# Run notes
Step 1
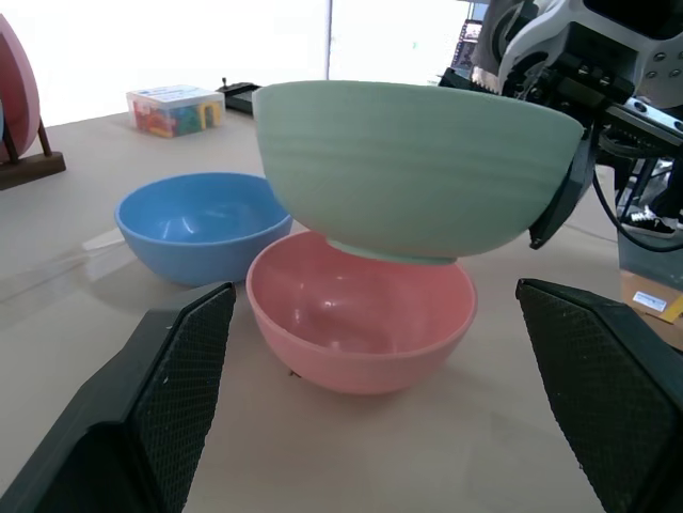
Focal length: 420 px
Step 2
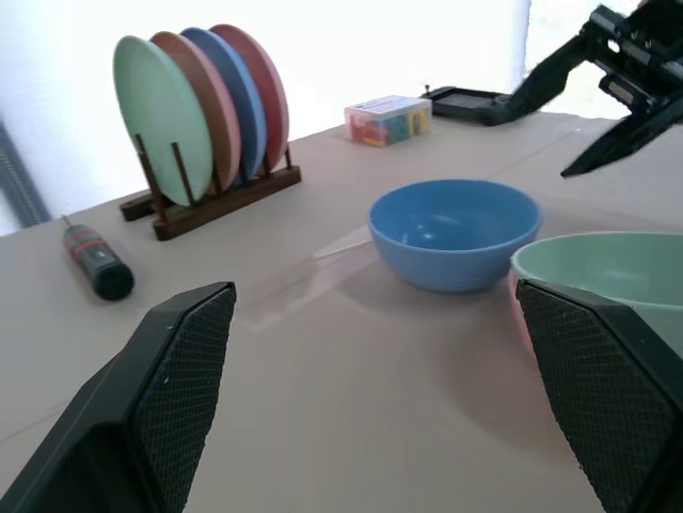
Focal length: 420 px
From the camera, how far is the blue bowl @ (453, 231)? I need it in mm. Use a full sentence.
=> The distance from the camera to the blue bowl @ (453, 231) is 380 millimetres.
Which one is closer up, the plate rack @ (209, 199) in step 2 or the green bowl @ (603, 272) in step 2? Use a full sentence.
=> Looking at the plate rack @ (209, 199) in step 2 and the green bowl @ (603, 272) in step 2, the camera sits closer to the green bowl.
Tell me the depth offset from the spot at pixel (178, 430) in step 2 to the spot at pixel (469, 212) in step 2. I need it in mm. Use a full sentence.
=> Depth-wise, the spot at pixel (469, 212) in step 2 exceeds the spot at pixel (178, 430) in step 2 by 310 millimetres.
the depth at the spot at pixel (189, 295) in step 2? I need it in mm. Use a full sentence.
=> The distance from the camera to the spot at pixel (189, 295) in step 2 is 87 millimetres.
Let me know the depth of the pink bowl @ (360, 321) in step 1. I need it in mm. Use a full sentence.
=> The camera sees the pink bowl @ (360, 321) in step 1 at a depth of 284 millimetres.
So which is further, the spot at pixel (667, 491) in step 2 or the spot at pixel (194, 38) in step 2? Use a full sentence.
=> Seen from the camera, of the spot at pixel (667, 491) in step 2 and the spot at pixel (194, 38) in step 2 the further one is the spot at pixel (194, 38) in step 2.
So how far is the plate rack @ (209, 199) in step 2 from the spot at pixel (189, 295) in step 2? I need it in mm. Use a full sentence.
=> The plate rack @ (209, 199) in step 2 and the spot at pixel (189, 295) in step 2 are 455 millimetres apart.
